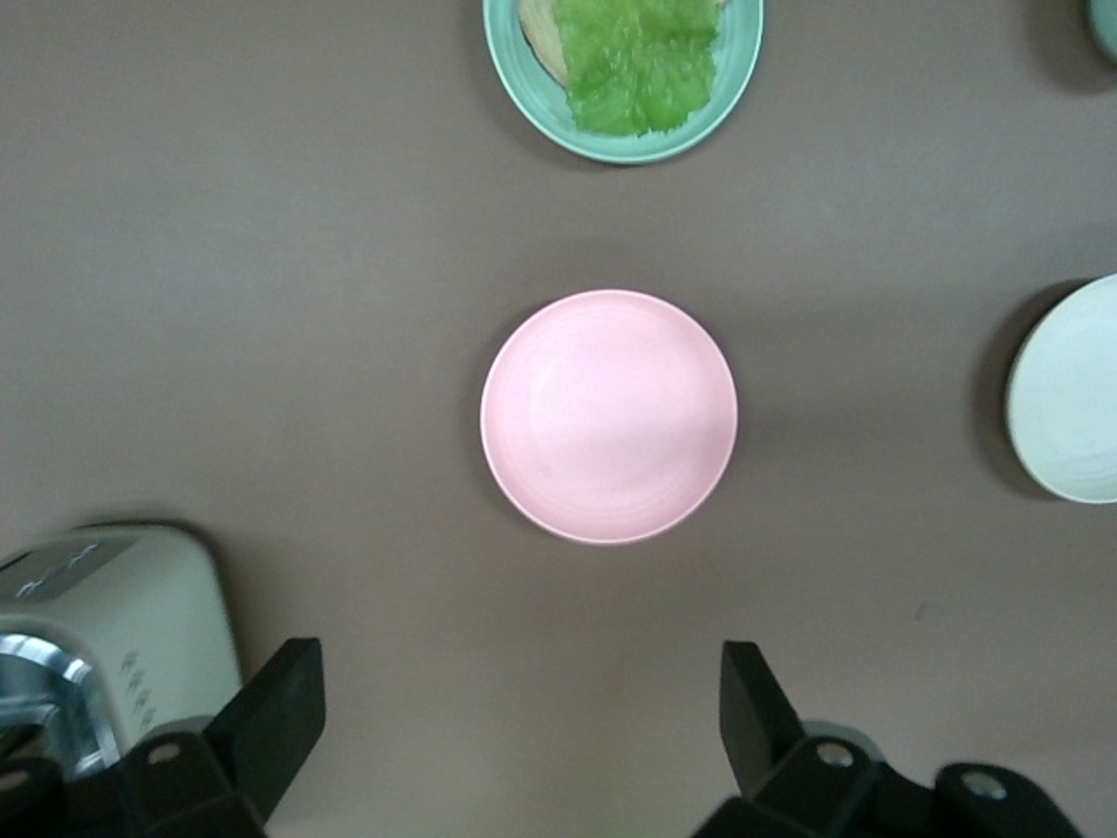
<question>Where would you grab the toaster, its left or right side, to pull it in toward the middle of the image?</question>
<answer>right</answer>
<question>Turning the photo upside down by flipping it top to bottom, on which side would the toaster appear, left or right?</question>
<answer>left</answer>
